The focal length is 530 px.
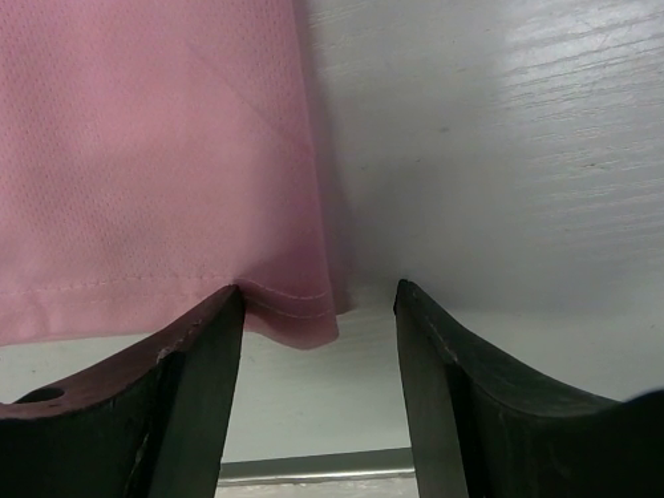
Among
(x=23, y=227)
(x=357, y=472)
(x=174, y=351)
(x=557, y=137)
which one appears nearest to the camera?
(x=174, y=351)

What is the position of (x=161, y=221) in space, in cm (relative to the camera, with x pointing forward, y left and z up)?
(14.3, 4.7, 0.8)

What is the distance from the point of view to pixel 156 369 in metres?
0.087

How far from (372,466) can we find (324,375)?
0.155ft

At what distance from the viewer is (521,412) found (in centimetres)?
5.9

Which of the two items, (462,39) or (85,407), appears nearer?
(85,407)

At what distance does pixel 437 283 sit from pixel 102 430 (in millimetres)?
101

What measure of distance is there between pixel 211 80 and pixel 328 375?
0.321ft

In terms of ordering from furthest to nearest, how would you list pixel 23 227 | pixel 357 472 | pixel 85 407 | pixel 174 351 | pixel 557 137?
pixel 357 472 → pixel 23 227 → pixel 557 137 → pixel 174 351 → pixel 85 407

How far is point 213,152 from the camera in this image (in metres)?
0.131

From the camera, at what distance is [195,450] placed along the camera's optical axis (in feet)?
0.327

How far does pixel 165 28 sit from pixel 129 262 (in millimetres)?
67

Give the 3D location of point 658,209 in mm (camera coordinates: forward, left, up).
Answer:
(125, -79, 10)

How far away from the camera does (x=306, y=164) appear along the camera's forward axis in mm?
131

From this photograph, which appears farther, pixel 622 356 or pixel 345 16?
pixel 622 356

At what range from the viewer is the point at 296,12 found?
11.2cm

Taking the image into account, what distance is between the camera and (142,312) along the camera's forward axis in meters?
0.161

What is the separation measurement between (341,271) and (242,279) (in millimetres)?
29

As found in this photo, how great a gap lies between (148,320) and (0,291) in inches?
1.80

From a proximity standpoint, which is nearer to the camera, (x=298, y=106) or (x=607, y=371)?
(x=298, y=106)

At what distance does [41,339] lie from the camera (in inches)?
6.83

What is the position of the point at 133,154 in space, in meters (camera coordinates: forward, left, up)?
(0.133, 0.051, 0.024)

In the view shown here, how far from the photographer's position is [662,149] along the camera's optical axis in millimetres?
117
